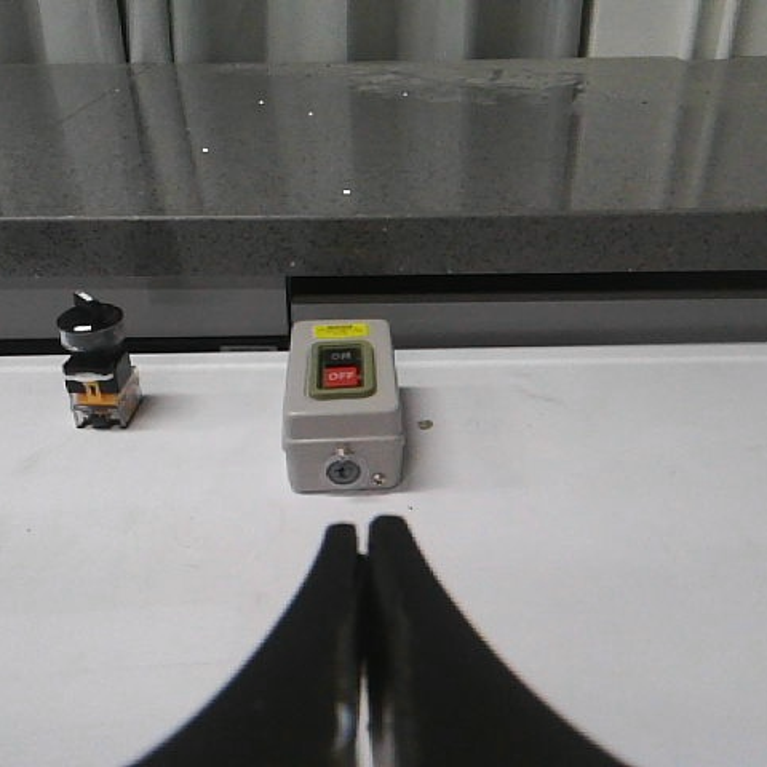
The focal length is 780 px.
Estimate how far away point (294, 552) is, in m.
0.359
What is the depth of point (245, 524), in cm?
37.6
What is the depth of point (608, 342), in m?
0.534
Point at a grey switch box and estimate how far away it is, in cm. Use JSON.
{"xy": [342, 403], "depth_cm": 37.6}
